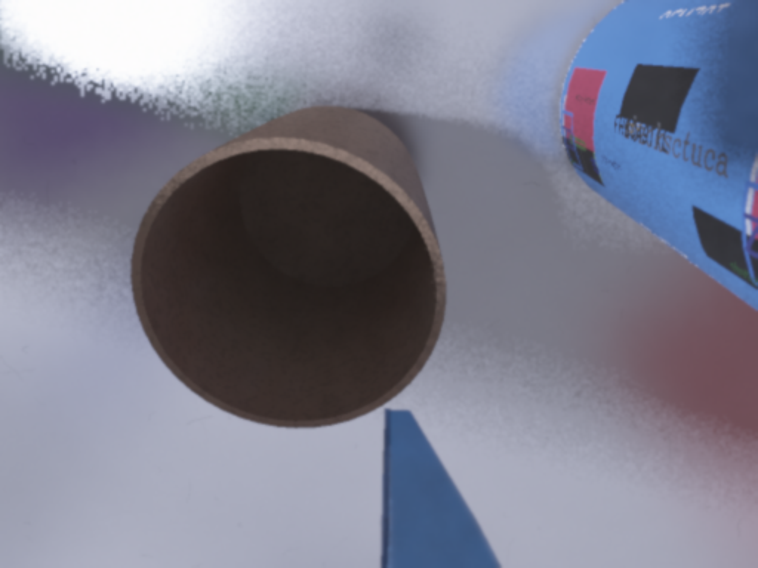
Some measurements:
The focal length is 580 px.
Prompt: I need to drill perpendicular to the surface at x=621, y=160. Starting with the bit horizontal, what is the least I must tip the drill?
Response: approximately 0 degrees

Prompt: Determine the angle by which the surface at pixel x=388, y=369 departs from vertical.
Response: approximately 0 degrees

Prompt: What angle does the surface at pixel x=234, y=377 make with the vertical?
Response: approximately 0 degrees

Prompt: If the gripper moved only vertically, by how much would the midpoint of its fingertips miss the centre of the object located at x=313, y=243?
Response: approximately 1.4cm

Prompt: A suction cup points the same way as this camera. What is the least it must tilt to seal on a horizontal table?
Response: approximately 22 degrees

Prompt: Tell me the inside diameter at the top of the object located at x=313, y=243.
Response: approximately 6.0cm

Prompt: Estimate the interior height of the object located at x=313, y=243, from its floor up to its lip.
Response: approximately 7.5cm

